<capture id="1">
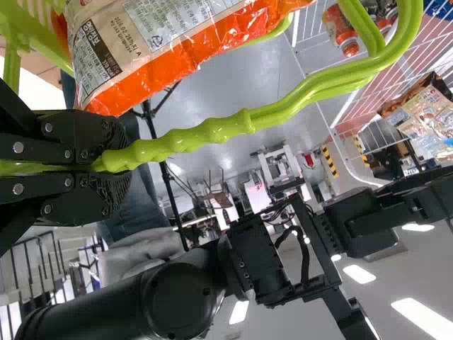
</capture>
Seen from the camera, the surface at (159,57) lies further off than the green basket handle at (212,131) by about thirty-seven millimetres.
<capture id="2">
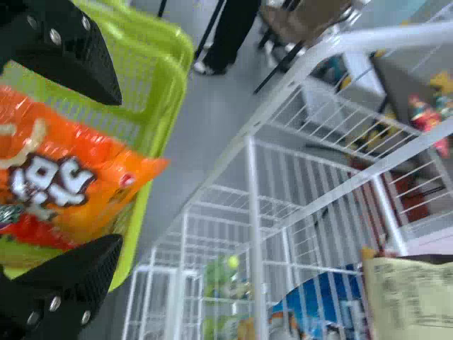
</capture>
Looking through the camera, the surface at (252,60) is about two thousand three hundred twenty-one millimetres away.
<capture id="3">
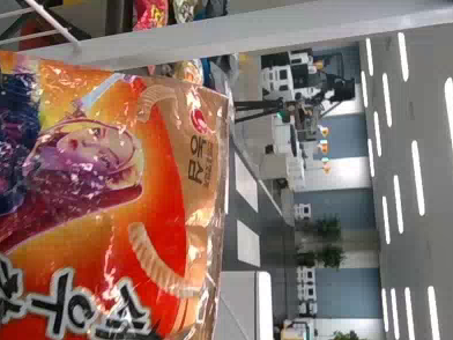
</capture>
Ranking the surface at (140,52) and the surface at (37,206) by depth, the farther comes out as the surface at (140,52).
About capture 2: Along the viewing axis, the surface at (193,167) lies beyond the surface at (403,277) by one thousand two hundred twenty millimetres.
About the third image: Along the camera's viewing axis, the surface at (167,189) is two hundred twenty-two millimetres out.
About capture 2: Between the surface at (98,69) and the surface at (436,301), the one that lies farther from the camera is the surface at (436,301).
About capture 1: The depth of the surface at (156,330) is two hundred seventy-five millimetres.
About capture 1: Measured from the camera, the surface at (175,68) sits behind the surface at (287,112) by forty-three millimetres.
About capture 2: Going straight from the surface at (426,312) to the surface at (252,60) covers two thousand two hundred ninety-nine millimetres.
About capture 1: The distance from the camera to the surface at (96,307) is two hundred ninety-five millimetres.
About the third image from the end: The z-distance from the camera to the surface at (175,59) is one hundred ninety-four millimetres.
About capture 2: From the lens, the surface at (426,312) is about two hundred seventy-two millimetres away.
